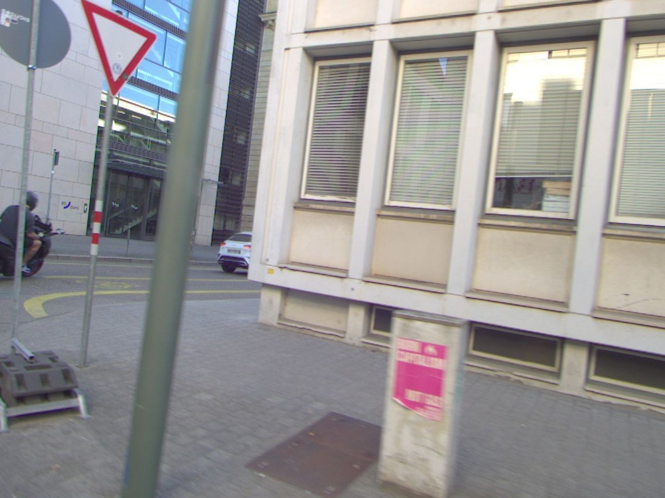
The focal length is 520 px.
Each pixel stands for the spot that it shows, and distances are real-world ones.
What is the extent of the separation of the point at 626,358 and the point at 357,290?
9.93 ft

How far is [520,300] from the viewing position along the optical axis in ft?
19.8

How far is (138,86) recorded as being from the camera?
476cm

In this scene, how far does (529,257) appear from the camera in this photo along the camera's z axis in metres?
6.07

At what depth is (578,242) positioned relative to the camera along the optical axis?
5800 millimetres

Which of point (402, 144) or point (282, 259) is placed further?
point (282, 259)

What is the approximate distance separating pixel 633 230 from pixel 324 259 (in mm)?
3684

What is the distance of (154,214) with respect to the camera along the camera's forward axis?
53.0m

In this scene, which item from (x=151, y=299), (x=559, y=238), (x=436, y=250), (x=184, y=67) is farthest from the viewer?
(x=151, y=299)

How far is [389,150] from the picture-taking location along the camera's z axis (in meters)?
6.91

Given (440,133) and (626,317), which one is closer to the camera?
(626,317)

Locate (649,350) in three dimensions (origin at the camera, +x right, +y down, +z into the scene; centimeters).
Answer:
(311, 96, 531)

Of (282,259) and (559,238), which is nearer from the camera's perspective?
(559,238)

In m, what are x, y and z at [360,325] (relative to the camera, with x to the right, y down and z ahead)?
(0.36, 0.96, 6.88)

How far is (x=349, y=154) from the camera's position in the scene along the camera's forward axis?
7.22 metres

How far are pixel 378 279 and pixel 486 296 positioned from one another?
1.34 meters

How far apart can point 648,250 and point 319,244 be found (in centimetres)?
388

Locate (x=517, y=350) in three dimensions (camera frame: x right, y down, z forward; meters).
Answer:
(2.14, 1.14, 6.17)

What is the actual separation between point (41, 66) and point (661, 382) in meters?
6.53

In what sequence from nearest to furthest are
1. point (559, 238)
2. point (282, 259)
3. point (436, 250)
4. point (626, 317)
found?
point (626, 317) < point (559, 238) < point (436, 250) < point (282, 259)

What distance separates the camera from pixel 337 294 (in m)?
6.88

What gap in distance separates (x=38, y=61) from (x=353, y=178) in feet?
13.5

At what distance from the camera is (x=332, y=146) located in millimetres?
7694
